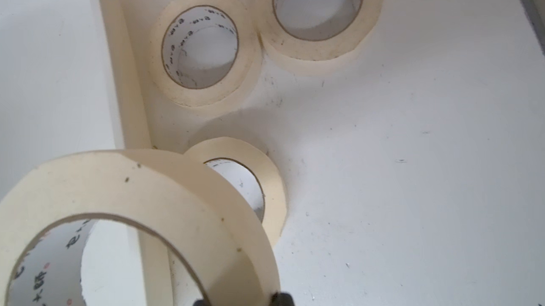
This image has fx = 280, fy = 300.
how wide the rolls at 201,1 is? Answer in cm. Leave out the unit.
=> 11.8
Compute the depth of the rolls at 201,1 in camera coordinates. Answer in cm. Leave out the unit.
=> 28.3
